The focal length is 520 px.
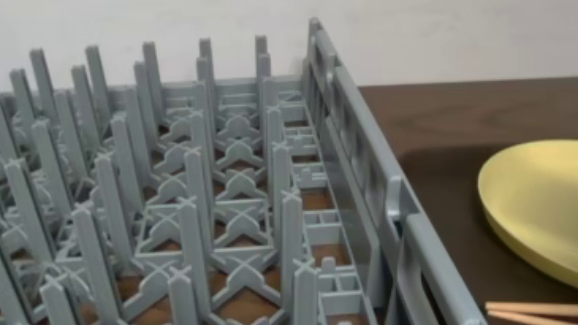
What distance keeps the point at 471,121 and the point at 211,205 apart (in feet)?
0.998

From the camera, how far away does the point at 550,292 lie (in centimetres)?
32.6

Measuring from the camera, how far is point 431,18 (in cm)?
58.8

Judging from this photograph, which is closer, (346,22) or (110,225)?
(110,225)

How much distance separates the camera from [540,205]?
15.83 inches

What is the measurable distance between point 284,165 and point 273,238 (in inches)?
2.18

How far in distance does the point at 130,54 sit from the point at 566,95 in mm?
491

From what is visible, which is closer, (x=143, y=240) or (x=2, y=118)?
(x=143, y=240)

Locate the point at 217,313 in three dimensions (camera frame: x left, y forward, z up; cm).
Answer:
(4.3, 30.6, -9.1)

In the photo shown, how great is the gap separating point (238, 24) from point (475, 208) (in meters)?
0.324

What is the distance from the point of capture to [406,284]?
24.5cm

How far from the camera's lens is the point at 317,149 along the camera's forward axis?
46.3 cm

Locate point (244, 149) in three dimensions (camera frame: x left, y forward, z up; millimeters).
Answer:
(40, 451, 11)

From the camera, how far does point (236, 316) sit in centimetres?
30.4

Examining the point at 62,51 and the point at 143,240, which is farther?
the point at 62,51

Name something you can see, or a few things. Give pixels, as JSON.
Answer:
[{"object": "dish rack", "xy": [208, 211]}]

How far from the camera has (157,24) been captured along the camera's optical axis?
0.566m

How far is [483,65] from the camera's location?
2.044 ft
